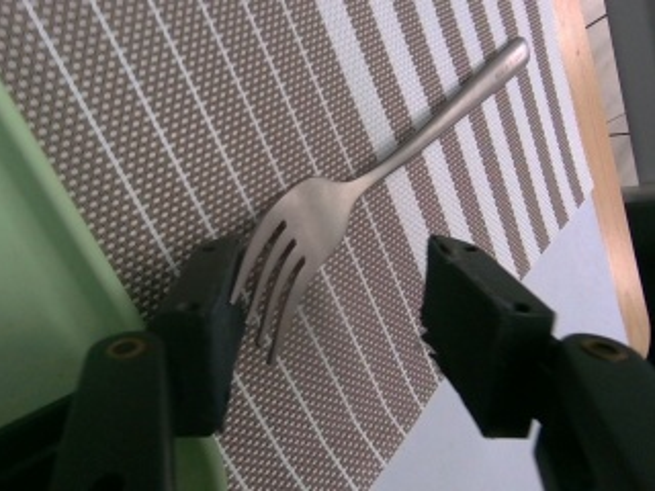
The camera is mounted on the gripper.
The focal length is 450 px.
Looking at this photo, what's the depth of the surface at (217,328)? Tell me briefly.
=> Close to 0.069 meters.
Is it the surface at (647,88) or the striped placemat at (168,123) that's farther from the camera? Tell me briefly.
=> the surface at (647,88)
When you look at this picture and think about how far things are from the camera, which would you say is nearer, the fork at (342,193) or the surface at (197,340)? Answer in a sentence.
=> It looks like the surface at (197,340) is nearer.
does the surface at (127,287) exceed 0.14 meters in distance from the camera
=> no
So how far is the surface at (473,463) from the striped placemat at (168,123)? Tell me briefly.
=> Best guess: 0.168 meters.
